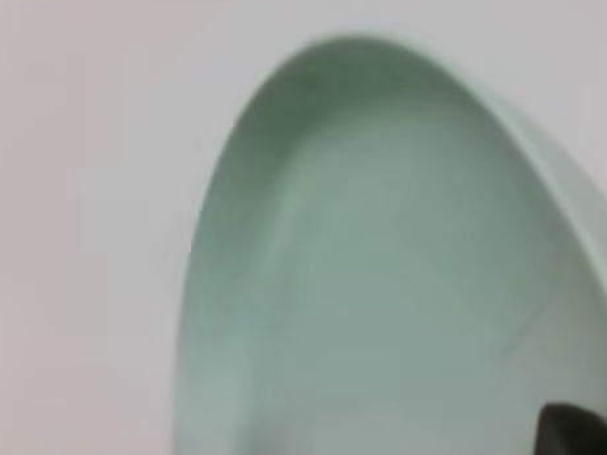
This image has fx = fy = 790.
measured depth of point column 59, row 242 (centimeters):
58.5
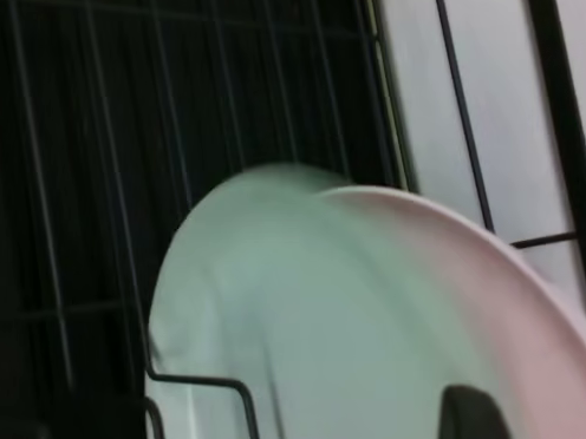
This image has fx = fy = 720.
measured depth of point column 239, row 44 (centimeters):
36.4
